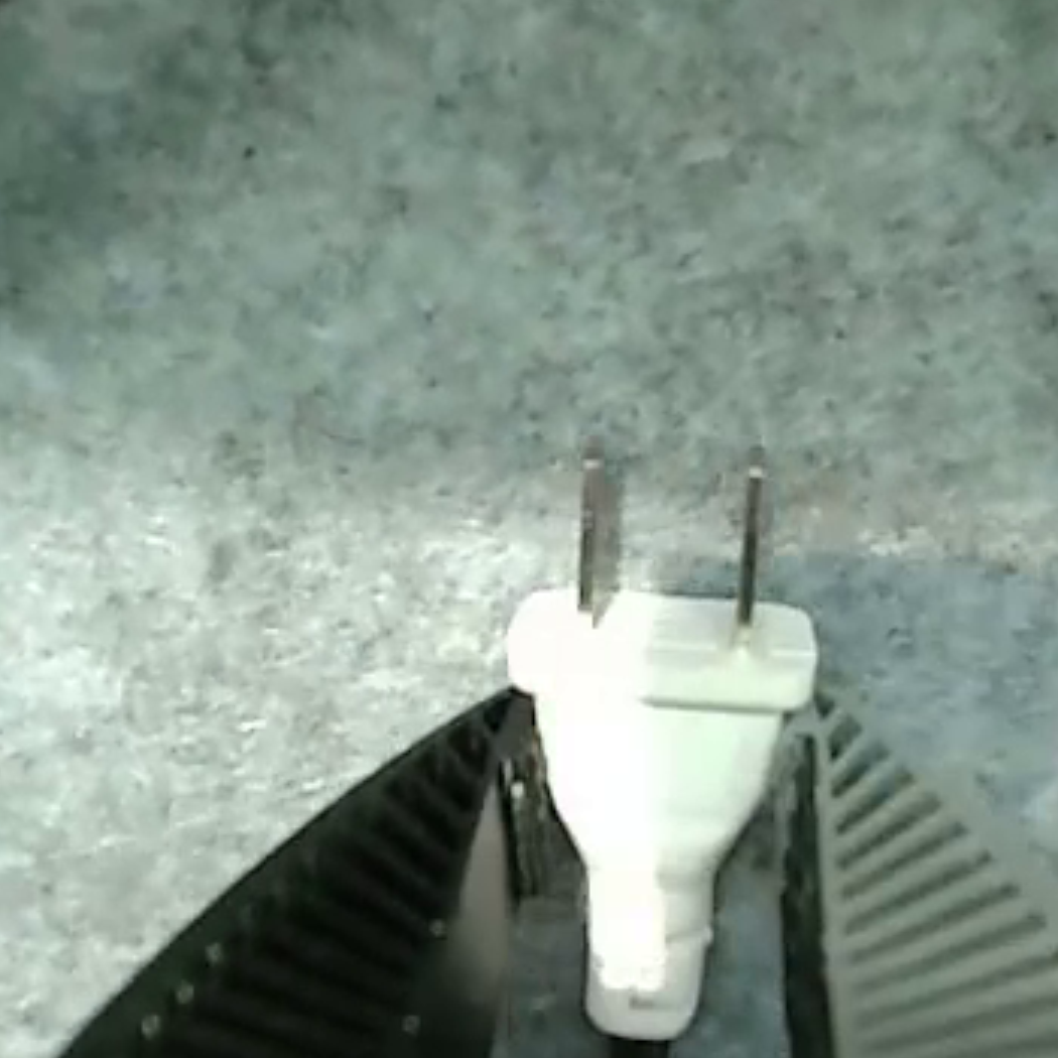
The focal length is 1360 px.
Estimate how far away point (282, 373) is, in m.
0.103
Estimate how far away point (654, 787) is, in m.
0.108
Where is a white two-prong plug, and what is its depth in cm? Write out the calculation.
Location: (654, 733)
Edges: (519, 688), (769, 779)
Apparent size = √((769 - 519)² + (779 - 688)²) = 266 px
Actual size ≈ 2.2 cm
Distance from the camera = focal length × actual size / apparent size = 1360 × 2.2 / 266 = 11.2 cm
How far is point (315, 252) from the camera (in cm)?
10.0
